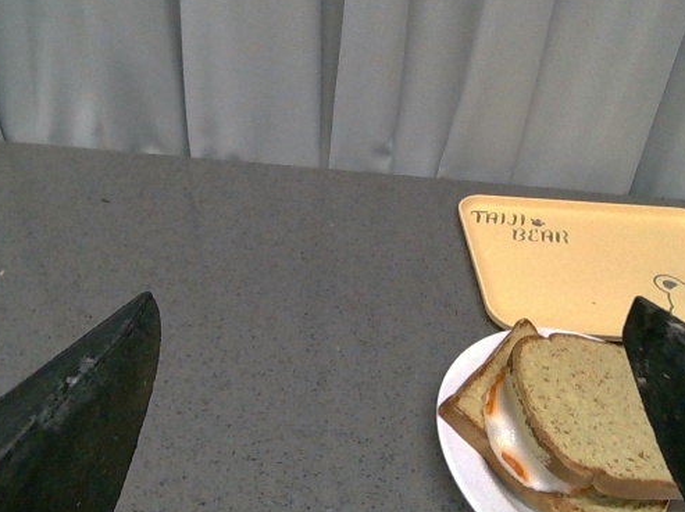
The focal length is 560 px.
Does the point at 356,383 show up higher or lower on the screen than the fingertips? The point at 356,383 is lower in the 2D image.
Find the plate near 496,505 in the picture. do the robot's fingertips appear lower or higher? In the picture, the robot's fingertips appear higher than the plate near 496,505.
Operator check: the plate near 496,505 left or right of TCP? It's right for the plate near 496,505.
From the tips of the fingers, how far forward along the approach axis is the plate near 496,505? Approx. 123 mm.
